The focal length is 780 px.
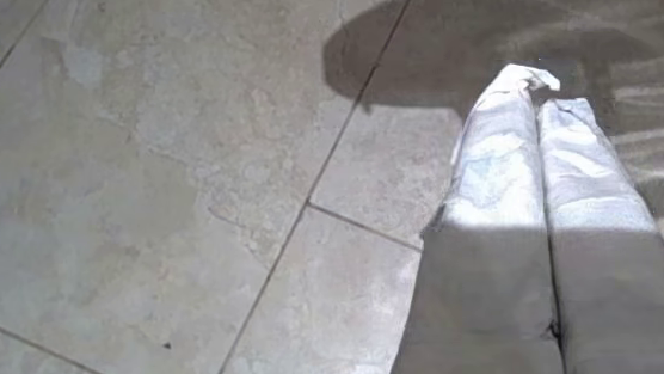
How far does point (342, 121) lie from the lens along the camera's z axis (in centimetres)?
75.1

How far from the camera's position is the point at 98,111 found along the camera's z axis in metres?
0.783

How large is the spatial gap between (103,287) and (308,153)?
213mm

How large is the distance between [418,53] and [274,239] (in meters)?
0.228

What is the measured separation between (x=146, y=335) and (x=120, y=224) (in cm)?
10.5

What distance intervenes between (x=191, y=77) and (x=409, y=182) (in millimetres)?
237

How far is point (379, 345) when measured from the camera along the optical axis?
2.241 feet

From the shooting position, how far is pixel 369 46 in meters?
0.772

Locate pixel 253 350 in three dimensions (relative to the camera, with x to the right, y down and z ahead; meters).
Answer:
(-0.063, 0.139, 0.694)

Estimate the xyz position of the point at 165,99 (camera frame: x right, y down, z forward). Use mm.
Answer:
(-155, -84, 780)

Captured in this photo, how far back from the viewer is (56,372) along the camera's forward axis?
711 millimetres

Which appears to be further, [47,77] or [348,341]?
[47,77]

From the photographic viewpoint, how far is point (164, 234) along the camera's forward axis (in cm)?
73.7

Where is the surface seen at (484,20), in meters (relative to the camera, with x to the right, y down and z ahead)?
(0.154, -0.167, 0.766)

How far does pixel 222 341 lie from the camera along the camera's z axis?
0.699 metres

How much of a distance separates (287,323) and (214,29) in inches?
11.90

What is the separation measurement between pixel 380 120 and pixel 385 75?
47 mm

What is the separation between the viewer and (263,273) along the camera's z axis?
714mm

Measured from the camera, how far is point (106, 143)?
77.3 centimetres
